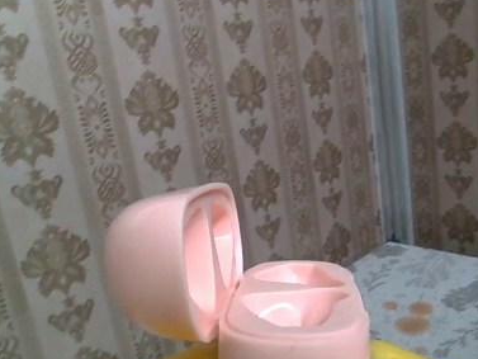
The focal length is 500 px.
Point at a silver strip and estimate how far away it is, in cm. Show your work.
Location: (391, 114)
Edges: (367, 65), (399, 62)
Span in pixels = √((399 − 367)² + (65 − 62)²) = 32 px
Actual span ≈ 5.2 cm
Distance = focal length × actual span / span in pixels = 500 × 5.2 / 32 = 81.2 cm
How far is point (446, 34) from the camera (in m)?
0.751
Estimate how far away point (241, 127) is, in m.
0.647
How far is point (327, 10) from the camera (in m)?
0.747
